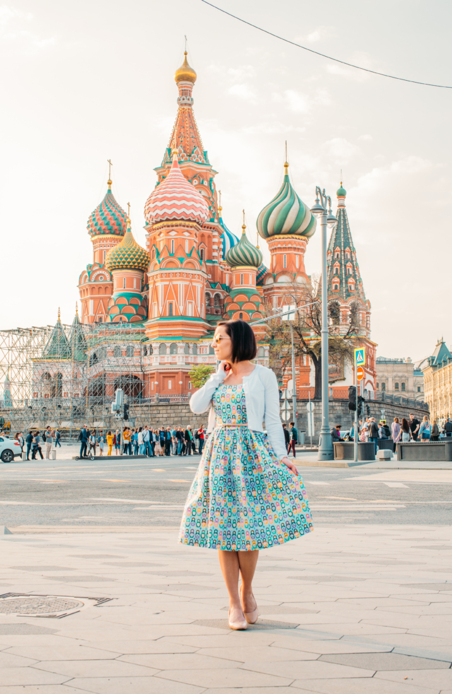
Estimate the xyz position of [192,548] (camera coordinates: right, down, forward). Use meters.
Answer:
(-0.31, 1.88, 6.82)

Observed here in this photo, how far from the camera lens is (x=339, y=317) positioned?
183ft

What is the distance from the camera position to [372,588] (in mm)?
4746

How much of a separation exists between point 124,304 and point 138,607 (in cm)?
6572

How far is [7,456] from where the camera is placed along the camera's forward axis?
30938 mm

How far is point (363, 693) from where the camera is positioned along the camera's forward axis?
2768mm

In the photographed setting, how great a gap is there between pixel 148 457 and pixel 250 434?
30509 millimetres

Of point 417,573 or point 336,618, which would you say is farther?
point 417,573

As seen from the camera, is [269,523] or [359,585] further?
[359,585]

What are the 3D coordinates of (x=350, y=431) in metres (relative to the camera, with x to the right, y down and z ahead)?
(7.17, 4.87, 42.16)

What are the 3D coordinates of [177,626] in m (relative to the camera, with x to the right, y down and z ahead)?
(-0.25, 1.44, 3.75)

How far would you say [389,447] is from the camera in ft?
97.1

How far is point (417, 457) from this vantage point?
23219mm

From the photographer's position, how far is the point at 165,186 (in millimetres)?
65188

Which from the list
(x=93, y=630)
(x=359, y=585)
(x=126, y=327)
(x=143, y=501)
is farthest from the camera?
(x=126, y=327)

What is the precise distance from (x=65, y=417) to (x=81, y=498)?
4128cm

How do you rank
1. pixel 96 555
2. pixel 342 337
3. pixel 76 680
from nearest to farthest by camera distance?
pixel 76 680
pixel 96 555
pixel 342 337

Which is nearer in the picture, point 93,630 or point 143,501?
point 93,630

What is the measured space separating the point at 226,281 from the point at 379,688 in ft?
235

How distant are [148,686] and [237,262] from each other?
66.8 metres

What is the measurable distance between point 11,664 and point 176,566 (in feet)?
8.64

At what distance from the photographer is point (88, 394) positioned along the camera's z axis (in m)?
59.9

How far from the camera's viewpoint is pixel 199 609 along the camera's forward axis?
13.7ft
